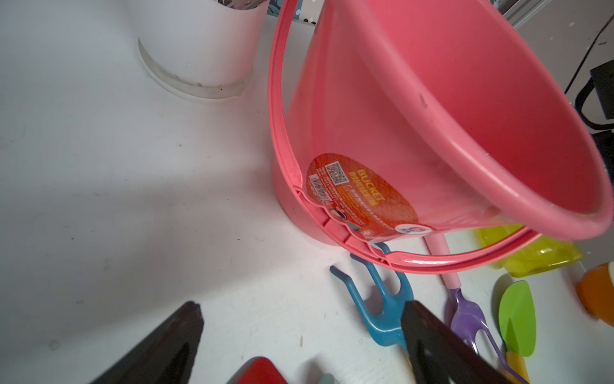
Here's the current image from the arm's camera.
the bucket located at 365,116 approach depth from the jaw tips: 3.9 cm
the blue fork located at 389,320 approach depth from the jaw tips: 7.2 cm
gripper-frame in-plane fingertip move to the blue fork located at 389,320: Right: 8.5 cm / down: 11.7 cm
